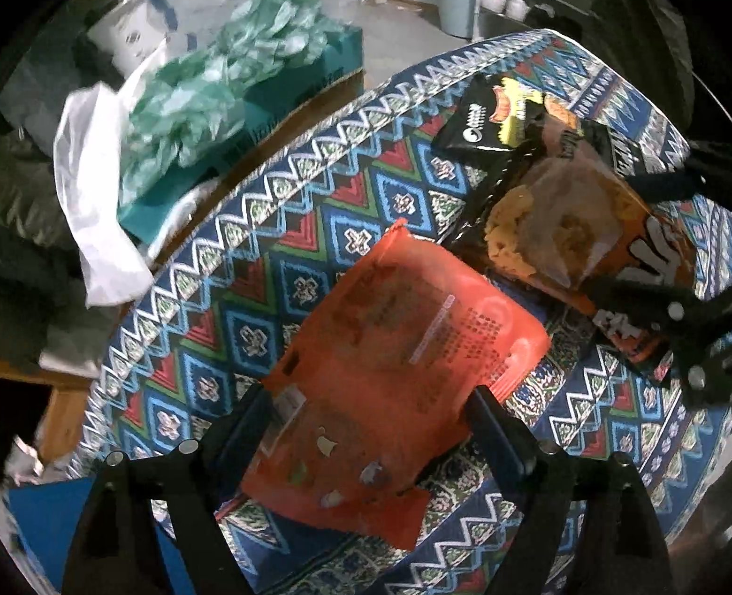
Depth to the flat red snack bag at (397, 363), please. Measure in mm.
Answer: About 109 millimetres.
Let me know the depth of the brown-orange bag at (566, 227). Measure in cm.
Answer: About 10.2 centimetres.
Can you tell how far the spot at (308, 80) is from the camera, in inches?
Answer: About 9.0 inches.
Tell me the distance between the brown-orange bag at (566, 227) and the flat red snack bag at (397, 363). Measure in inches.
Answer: About 3.7 inches.
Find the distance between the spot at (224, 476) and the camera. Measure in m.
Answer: About 0.063 metres.
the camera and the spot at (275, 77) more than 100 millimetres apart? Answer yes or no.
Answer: Yes.
